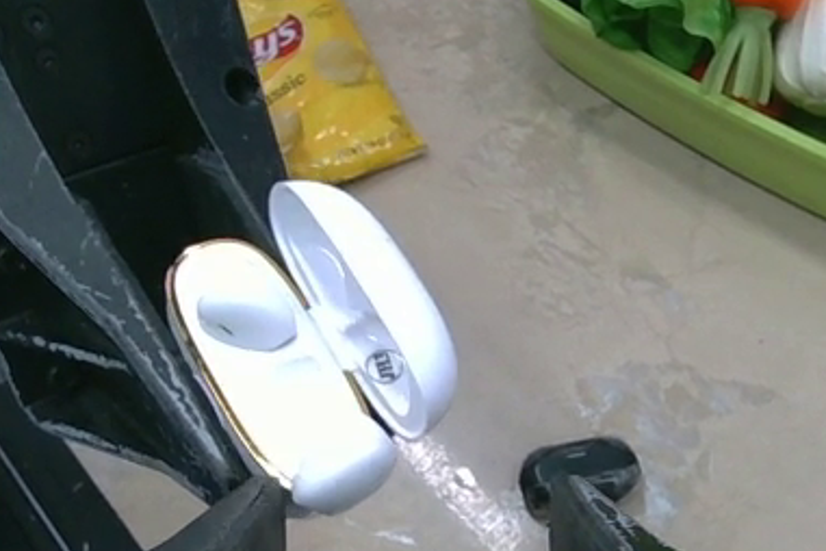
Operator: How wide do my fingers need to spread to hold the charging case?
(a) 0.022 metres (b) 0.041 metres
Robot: (b)
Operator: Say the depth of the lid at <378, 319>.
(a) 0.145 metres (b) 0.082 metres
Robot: (a)
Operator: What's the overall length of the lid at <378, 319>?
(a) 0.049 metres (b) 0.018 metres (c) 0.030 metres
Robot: (a)
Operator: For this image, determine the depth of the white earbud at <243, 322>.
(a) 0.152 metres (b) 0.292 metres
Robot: (a)
